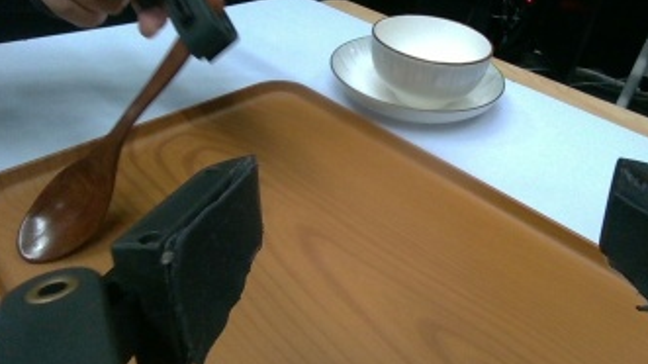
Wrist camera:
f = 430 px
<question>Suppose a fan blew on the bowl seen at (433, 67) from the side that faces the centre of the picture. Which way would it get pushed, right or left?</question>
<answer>Right.</answer>
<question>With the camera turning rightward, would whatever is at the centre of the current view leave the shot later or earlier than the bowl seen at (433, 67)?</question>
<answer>Earlier.</answer>
